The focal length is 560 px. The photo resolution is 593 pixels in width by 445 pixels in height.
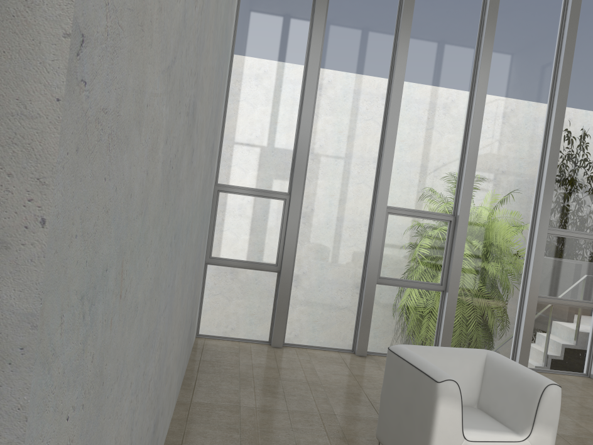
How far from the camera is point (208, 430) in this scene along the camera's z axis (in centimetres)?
361

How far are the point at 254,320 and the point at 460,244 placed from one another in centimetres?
235

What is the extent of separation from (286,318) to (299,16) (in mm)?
3189

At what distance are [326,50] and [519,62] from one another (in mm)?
2134

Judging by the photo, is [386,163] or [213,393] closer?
[213,393]

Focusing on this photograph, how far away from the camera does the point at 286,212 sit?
5.88 metres

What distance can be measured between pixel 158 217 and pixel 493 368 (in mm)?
2625

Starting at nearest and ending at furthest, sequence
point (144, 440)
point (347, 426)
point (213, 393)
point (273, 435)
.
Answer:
1. point (144, 440)
2. point (273, 435)
3. point (347, 426)
4. point (213, 393)

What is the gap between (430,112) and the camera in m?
6.02

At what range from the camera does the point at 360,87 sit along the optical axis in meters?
5.93

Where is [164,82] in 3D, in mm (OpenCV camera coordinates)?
(-382, -406, 1618)

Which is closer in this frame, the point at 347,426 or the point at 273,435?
the point at 273,435

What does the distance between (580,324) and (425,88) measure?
320cm

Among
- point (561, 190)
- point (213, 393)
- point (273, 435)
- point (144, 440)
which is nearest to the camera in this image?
point (144, 440)

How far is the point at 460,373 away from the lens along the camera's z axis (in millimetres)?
3597

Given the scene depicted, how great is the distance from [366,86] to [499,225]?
6.96 ft

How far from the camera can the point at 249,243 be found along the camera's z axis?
232 inches

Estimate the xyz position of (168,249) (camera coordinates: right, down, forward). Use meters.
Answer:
(-0.52, 0.11, 2.26)

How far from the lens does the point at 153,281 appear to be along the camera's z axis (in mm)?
1920

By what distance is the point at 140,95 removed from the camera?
128 cm

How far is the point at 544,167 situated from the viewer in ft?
20.1

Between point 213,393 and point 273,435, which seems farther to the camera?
point 213,393

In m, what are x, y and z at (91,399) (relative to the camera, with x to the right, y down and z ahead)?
(-0.43, 0.37, 1.17)
